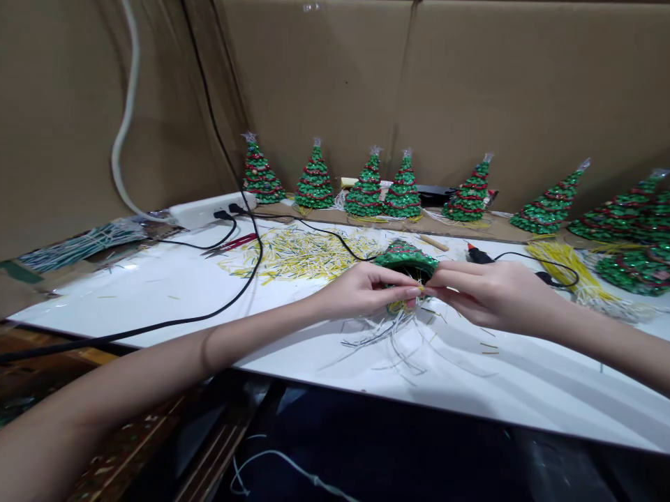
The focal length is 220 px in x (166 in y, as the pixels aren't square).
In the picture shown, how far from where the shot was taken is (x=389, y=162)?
0.53m

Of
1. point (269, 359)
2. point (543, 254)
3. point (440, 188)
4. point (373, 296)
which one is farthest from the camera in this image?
point (440, 188)

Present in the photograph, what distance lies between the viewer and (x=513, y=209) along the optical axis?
534 millimetres

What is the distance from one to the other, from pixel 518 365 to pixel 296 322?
251 mm

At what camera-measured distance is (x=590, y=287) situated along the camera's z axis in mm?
279

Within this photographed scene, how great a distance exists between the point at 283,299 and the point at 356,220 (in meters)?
0.30

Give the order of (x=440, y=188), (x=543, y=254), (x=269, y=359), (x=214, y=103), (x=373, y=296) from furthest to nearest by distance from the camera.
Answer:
(x=440, y=188) > (x=214, y=103) > (x=543, y=254) > (x=269, y=359) > (x=373, y=296)

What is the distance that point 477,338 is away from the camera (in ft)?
0.81

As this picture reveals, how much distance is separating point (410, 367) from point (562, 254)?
1.324 feet

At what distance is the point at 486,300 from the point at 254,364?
0.787ft

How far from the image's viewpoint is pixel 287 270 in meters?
0.37

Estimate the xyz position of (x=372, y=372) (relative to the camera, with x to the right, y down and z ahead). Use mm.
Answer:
(39, 167, 221)

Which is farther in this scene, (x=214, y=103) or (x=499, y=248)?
(x=214, y=103)

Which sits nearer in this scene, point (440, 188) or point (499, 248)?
point (499, 248)

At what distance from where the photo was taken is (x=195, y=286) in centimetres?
34.3

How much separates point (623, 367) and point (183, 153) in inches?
26.49

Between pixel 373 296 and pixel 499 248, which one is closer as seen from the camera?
pixel 373 296

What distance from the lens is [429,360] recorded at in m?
0.23

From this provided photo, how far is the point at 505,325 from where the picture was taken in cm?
15.7

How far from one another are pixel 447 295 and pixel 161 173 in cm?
51.9

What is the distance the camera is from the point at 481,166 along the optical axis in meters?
0.44

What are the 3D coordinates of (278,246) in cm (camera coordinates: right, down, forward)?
(-10.4, -1.2, 43.0)

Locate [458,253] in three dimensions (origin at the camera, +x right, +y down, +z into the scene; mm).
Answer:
(248, 5, 409)
